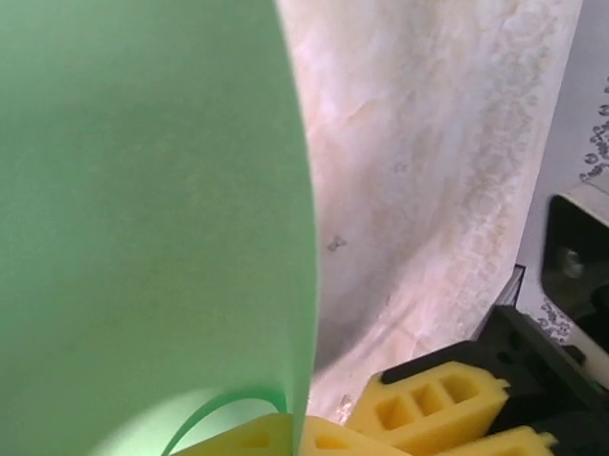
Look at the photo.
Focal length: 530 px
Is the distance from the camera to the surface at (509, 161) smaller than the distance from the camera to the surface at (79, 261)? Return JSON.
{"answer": false}
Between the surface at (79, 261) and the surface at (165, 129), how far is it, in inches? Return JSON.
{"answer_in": 1.2}
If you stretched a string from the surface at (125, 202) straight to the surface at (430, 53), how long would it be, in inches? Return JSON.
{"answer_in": 6.5}
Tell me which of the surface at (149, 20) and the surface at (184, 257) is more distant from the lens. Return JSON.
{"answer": "surface at (184, 257)"}
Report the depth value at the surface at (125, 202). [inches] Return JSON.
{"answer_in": 4.0}
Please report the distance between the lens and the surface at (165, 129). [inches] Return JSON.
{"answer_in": 4.1}
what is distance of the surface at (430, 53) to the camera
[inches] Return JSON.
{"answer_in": 8.8}
